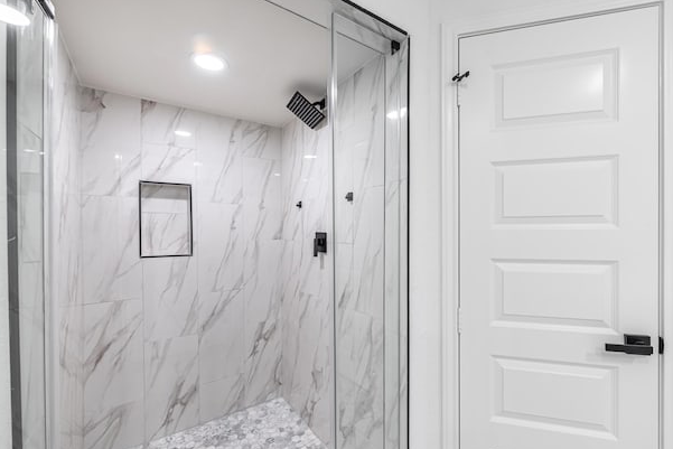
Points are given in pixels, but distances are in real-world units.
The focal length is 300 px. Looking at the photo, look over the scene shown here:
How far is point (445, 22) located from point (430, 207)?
743 millimetres

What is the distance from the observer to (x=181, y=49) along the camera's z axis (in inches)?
56.9

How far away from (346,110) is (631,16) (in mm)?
1005

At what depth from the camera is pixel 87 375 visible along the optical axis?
69.3 inches

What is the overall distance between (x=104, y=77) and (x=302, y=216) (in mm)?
1364

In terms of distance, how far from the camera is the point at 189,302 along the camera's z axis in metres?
2.10

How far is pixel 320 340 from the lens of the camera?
6.59ft

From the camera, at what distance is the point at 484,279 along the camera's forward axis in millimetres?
1173

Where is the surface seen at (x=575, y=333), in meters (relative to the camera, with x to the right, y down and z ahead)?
(0.84, 0.38, 1.06)

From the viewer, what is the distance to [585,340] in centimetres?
105

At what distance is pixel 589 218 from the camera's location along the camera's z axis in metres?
1.06

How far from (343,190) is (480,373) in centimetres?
88

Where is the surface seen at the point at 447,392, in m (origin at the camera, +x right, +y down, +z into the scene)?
(0.44, 0.67, 1.21)

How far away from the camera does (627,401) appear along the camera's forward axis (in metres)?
1.01

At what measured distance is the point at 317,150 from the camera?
6.62 feet

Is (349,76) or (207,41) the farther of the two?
(207,41)

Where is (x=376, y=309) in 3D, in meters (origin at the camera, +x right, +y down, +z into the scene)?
(0.16, 0.33, 1.19)

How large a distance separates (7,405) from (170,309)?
1.62m

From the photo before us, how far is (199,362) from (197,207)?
1087 mm

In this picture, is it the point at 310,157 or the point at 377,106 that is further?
the point at 310,157

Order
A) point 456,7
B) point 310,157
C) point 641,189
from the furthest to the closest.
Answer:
point 310,157 > point 456,7 > point 641,189

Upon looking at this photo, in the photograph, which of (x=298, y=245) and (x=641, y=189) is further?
(x=298, y=245)

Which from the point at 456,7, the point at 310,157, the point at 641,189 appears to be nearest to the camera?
the point at 641,189
